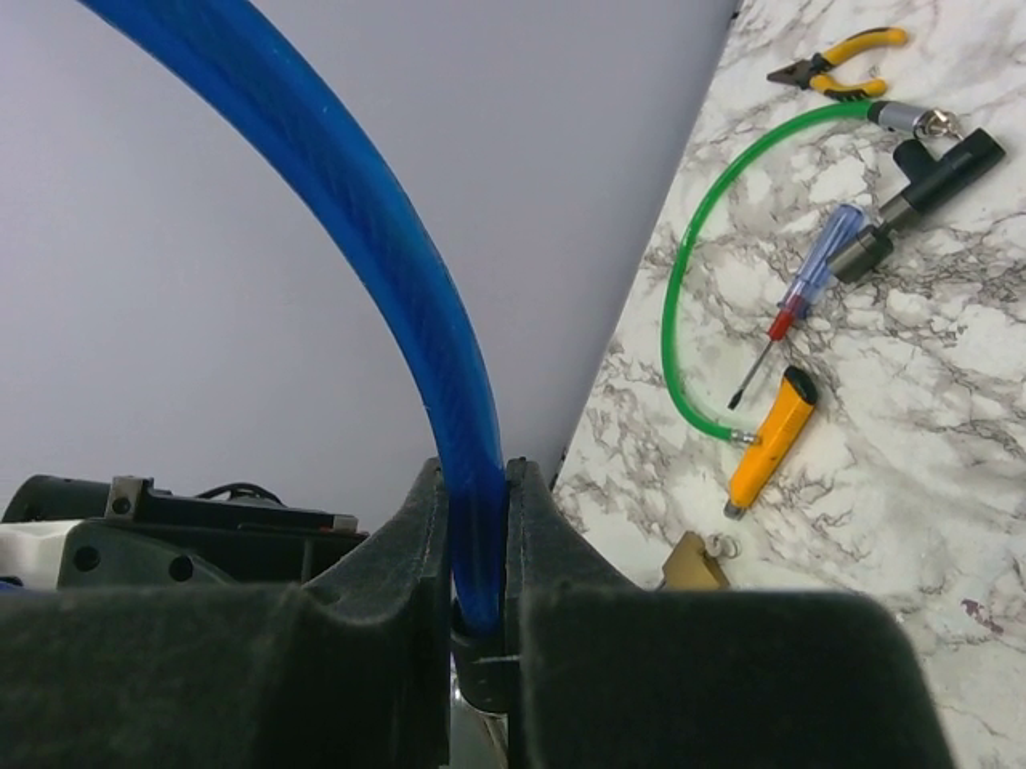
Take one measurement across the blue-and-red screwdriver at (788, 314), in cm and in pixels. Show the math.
Actual size ≈ 19.6 cm
Edge pixels: (732, 408), (854, 207)
Size in pixels = √((854 - 732)² + (408 - 207)²) = 235 px
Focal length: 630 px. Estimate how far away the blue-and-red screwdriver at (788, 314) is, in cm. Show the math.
Depth = focal length × actual size / size in pixels = 630 × 19.6 / 235 = 52.5 cm
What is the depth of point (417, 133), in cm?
72.6
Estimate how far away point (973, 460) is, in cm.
38.4
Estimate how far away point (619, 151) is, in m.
0.803
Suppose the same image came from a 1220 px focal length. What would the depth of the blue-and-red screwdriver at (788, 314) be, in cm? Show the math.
Depth = focal length × actual size / size in pixels = 1220 × 19.6 / 235 = 101.8 cm
